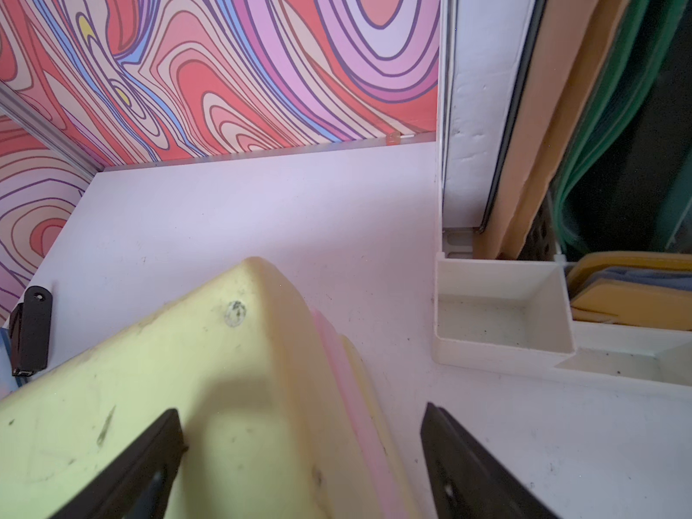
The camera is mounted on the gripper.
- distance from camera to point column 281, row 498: 0.080 meters.
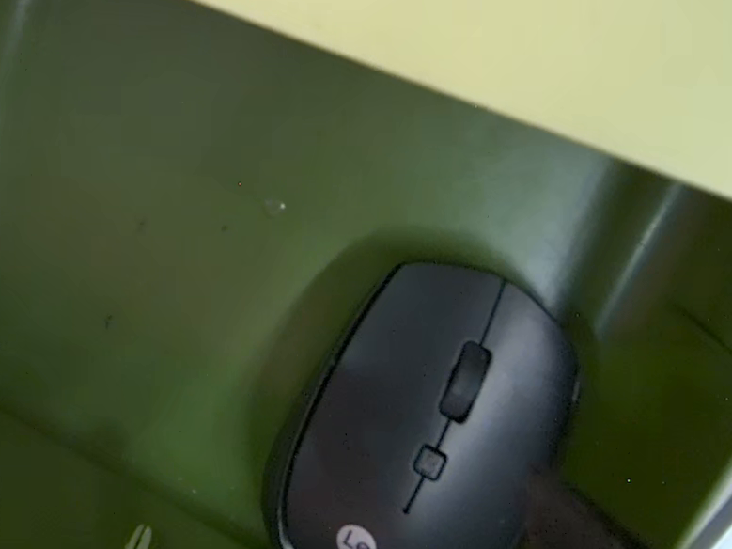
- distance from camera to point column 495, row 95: 0.102 meters.
